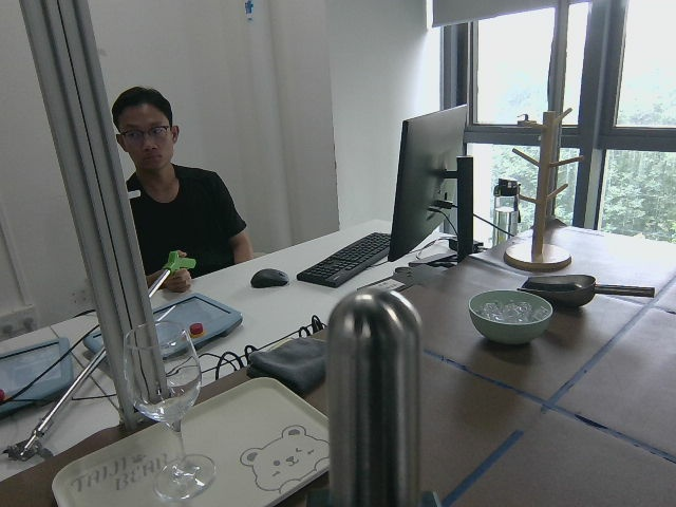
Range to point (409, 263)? The depth is 140 cm.
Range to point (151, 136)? The depth is 159 cm.
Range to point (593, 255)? The depth is 118 cm.
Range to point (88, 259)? The depth is 59 cm.
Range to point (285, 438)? The depth is 64 cm.
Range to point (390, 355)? The depth is 11 cm.
